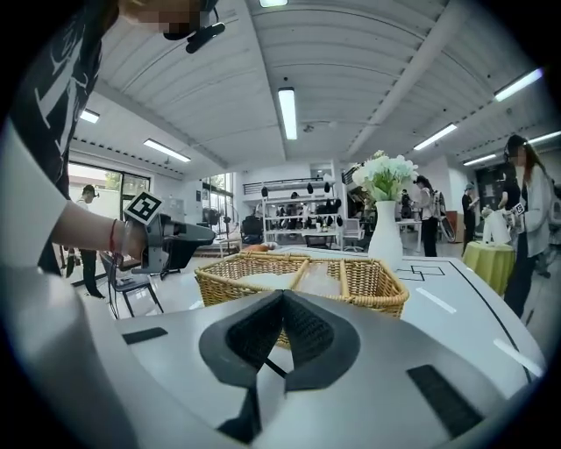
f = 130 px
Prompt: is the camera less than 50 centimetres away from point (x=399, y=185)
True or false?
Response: True.

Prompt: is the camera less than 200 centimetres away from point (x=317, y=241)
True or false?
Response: False.

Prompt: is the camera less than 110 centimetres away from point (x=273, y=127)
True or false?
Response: False.

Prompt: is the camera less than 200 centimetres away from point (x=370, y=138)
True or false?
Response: False.

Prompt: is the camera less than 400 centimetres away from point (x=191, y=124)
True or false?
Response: True.

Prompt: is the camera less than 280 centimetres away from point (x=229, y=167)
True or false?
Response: False.

